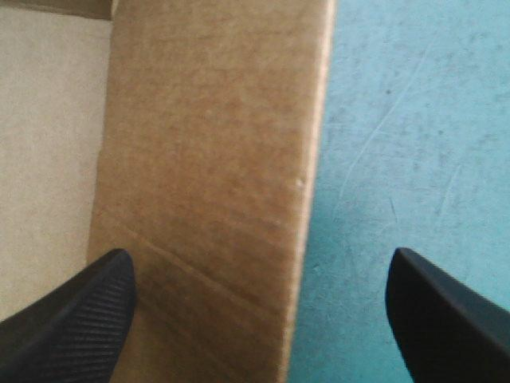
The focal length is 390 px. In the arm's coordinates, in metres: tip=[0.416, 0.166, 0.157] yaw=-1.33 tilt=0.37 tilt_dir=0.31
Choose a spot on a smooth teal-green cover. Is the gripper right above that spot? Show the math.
Smooth teal-green cover: pixel (413, 175)
Spot straight below the gripper: (258, 276)
Error right in the image ≈ 0.074 m
Error up in the image ≈ 0.033 m
Image right, in the arm's axes = (cos(yaw), sin(yaw)) = (cos(-1.33), sin(-1.33)) = (0.238, -0.971)
Image up, in the arm's axes = (-sin(yaw), cos(yaw)) = (0.971, 0.238)
Move = error right × image right + error up × image up = 0.074 × (0.238, -0.971) + 0.033 × (0.971, 0.238) = (0.050, -0.064) m
Goal = tip + move = (0.416, 0.166) + (0.050, -0.064) = (0.466, 0.102) m
Length of the move = √(0.050² + (-0.064)²) = 0.081 m
Lined up (within 0.02 m)? 0.081 ≥ 0.02, so no
